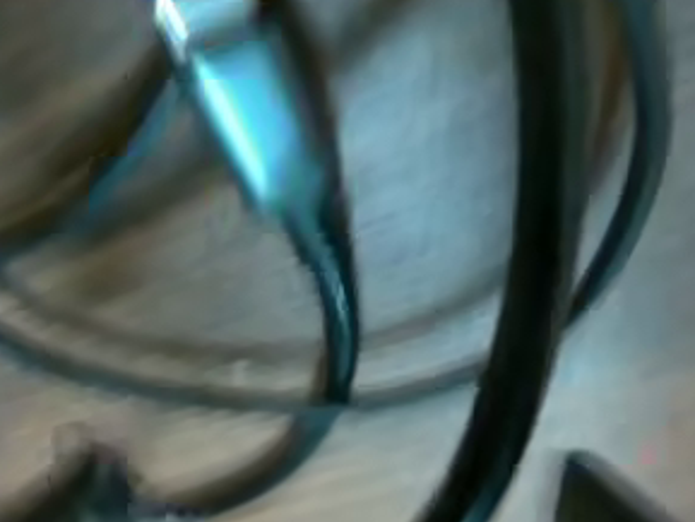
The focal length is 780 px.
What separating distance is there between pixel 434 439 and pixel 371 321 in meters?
0.036

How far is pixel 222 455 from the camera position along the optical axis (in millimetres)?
143

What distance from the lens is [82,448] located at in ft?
0.466

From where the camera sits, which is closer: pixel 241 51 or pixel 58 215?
pixel 241 51

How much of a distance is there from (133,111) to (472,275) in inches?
1.88

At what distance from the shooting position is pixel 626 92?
8.0 centimetres

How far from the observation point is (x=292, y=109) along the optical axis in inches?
2.81

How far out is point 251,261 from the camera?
0.101m

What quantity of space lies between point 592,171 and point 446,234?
19 millimetres

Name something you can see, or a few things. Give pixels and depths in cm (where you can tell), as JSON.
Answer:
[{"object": "black cord", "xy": [515, 350]}, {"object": "silver plug", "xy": [229, 56], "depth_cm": 6.6}]

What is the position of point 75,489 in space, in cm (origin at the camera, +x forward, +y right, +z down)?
(8.2, -2.8, 2.3)

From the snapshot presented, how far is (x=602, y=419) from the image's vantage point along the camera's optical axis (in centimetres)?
13.2

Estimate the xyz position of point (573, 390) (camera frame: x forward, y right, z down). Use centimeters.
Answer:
(12.5, 3.6, 2.0)

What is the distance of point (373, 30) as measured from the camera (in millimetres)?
75

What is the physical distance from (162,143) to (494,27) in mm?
38

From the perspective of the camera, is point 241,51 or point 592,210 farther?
point 592,210

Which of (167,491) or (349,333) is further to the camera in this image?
(167,491)

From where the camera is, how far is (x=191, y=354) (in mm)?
118
